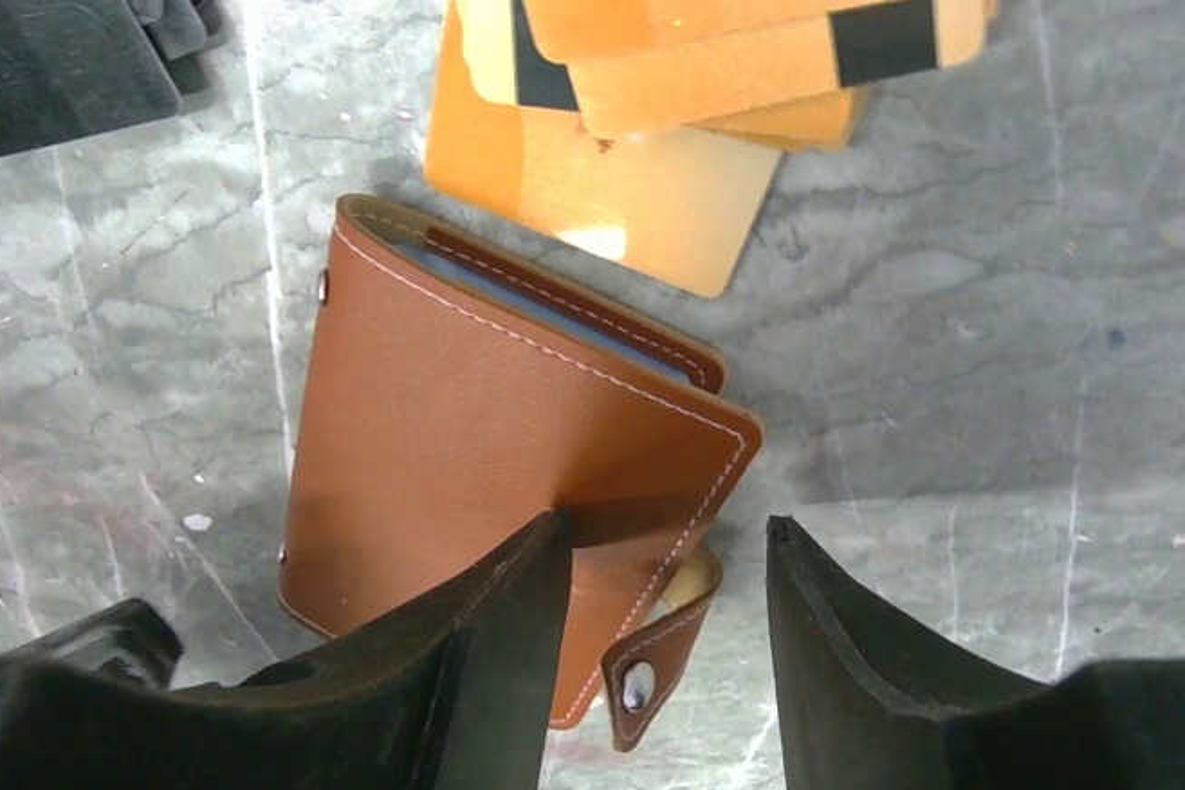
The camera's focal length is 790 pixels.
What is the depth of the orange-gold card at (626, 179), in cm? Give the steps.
Actual size ~ 5.4 cm
Opposite edges: (434, 92), (747, 234)
Size in pixels = sqrt((747 - 434)**2 + (234 - 92)**2) = 344 px
Distance = focal length * actual size / size in pixels = 790 * 5.4 / 344 = 12.4 cm
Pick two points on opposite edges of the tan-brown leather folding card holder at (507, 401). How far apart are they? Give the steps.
Actual size ~ 8.9 cm
Opposite edges: (306, 396), (718, 564)
Size in pixels = sqrt((718 - 306)**2 + (564 - 396)**2) = 445 px
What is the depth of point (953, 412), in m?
0.142
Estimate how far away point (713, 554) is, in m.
0.170
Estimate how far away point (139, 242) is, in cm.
14.8
